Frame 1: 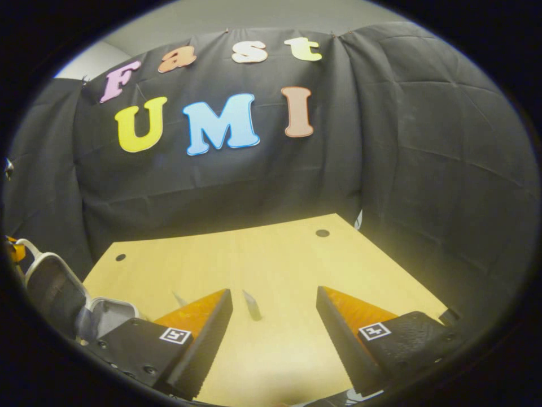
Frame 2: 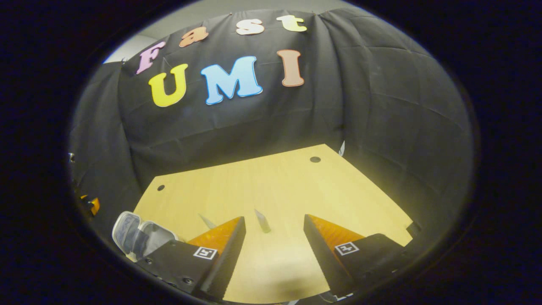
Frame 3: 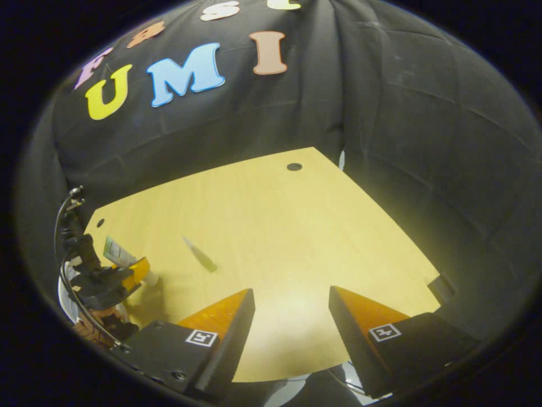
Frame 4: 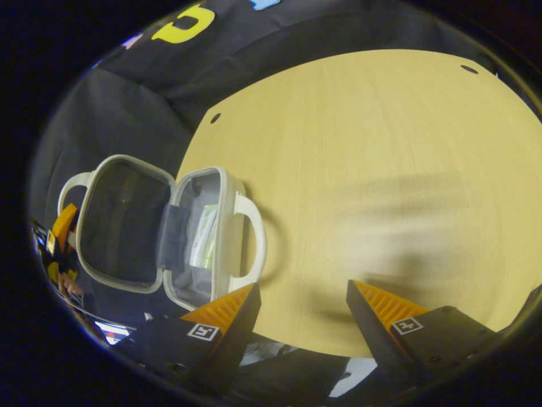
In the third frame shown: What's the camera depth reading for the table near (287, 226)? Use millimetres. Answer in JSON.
{"answer_mm": 415}
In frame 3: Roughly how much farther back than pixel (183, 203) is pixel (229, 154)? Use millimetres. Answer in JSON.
{"answer_mm": 279}
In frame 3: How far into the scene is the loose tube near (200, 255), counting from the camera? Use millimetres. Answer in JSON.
{"answer_mm": 319}
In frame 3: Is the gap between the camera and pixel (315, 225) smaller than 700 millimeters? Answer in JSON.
{"answer": true}
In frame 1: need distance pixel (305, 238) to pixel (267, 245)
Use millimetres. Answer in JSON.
{"answer_mm": 145}
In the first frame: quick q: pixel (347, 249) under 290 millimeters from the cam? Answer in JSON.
{"answer": false}
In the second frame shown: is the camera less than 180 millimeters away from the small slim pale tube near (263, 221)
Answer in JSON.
{"answer": false}
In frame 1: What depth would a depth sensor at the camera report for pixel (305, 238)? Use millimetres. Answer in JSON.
{"answer_mm": 646}
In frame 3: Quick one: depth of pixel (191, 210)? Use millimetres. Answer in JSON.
{"answer_mm": 510}
